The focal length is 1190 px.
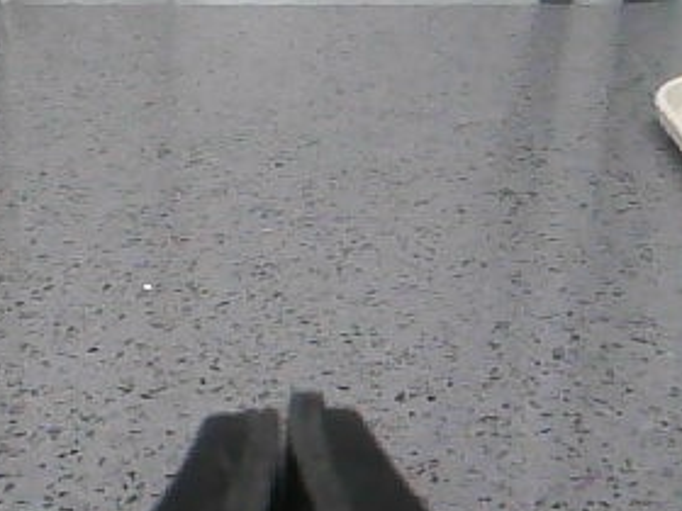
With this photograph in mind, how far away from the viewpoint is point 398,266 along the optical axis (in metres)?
0.340

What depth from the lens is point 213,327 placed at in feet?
1.008

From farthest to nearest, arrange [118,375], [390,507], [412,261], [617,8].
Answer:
[617,8], [412,261], [118,375], [390,507]

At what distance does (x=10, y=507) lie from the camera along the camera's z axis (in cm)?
24.1

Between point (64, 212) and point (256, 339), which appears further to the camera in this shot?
point (64, 212)

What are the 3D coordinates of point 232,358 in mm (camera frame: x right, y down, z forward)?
(-27, 25, 294)

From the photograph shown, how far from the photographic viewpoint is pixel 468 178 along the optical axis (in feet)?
1.308

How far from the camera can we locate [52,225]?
36.3 centimetres

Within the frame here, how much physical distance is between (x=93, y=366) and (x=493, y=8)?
0.372m

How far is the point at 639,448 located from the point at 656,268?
9.0cm

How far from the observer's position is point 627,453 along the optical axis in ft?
0.858

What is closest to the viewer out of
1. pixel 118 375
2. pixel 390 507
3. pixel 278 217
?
pixel 390 507

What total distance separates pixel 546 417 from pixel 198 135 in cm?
20.6

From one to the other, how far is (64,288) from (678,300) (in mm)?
165

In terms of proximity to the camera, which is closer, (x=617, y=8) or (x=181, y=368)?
(x=181, y=368)

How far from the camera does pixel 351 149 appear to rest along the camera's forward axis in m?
0.423

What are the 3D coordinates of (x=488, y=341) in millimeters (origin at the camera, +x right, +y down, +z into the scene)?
(37, 22, 303)

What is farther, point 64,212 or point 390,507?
point 64,212

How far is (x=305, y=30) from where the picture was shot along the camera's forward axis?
1.843ft

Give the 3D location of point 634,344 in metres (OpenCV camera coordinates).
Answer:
(0.073, 0.022, 0.302)

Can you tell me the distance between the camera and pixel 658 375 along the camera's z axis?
29.0 cm

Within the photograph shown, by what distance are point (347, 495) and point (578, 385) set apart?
0.193 metres

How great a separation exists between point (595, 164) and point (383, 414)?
171mm
